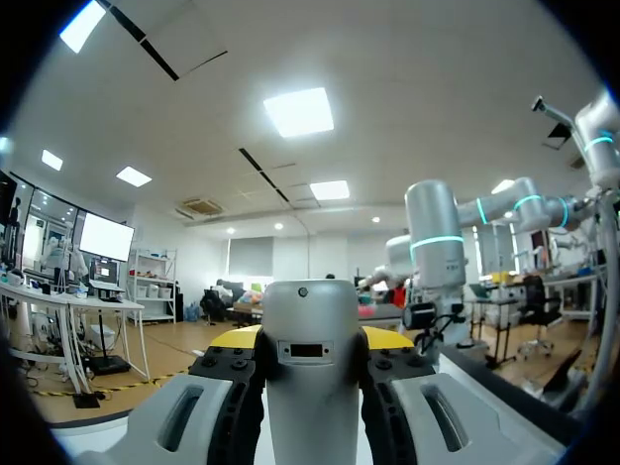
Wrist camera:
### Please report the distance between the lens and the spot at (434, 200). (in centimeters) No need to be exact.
30 centimeters

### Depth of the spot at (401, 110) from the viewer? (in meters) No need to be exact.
1.77 meters

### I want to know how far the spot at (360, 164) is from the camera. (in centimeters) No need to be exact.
282 centimeters

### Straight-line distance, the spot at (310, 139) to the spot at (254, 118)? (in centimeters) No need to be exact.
72 centimeters

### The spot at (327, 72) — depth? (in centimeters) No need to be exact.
143 centimeters

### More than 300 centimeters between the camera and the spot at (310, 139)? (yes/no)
no

